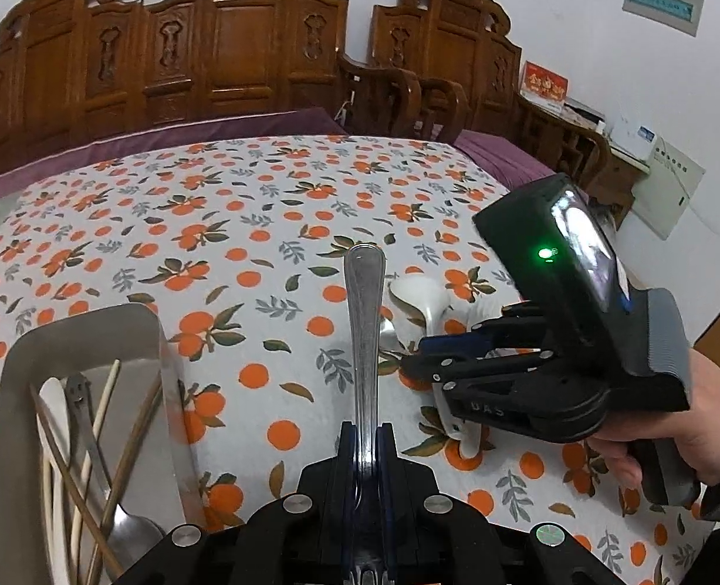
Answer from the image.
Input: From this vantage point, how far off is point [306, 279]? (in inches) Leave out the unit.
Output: 12.5
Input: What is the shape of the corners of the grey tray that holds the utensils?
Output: Rounded
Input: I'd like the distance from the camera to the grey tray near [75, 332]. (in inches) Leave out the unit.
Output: 7.3
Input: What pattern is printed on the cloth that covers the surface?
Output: Orange fruits with leaves and sprigs
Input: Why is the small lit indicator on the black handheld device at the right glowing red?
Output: It is glowing green, not red.
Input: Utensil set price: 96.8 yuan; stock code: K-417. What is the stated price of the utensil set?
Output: The stated price of the utensil set is 96.8 yuan.
